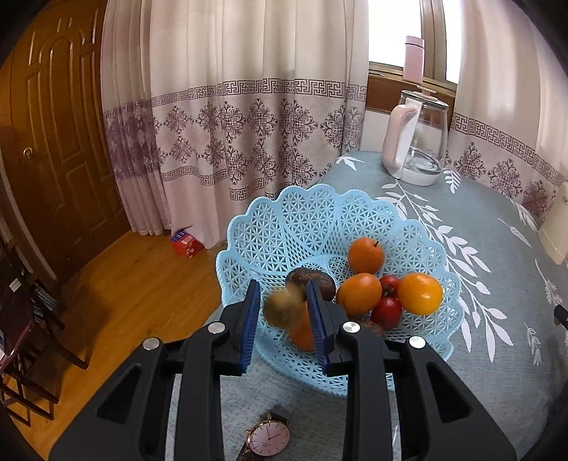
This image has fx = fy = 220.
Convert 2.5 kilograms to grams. 2,500 grams
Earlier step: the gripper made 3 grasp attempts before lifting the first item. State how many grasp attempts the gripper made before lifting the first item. The gripper made 3 grasp attempts before lifting the first item.
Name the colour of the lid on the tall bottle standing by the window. Pink
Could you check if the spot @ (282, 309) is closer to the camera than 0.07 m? No
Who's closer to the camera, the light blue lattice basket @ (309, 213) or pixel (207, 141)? light blue lattice basket @ (309, 213)
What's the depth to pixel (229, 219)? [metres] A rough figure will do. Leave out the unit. 1.08
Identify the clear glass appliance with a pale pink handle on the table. Blender
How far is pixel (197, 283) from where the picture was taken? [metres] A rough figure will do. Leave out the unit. 1.07
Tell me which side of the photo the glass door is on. Left, but the door is wooden
